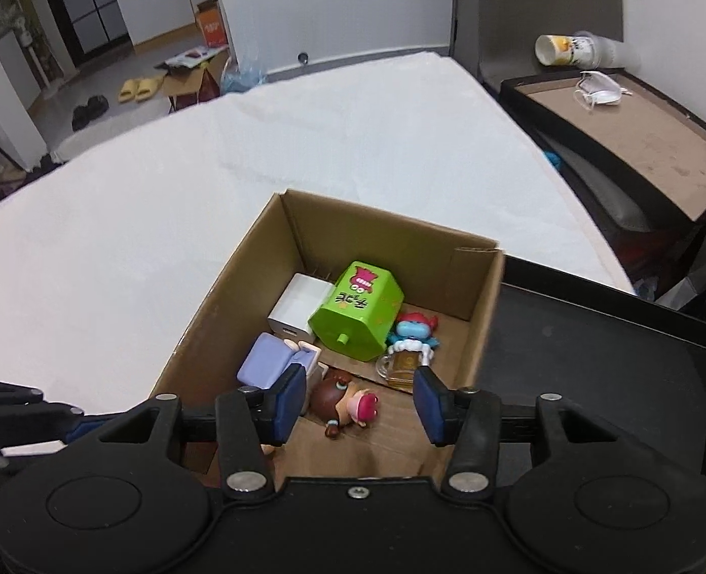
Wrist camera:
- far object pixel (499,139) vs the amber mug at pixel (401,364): pixel (499,139)
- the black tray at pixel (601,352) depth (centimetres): 25
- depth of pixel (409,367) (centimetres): 23
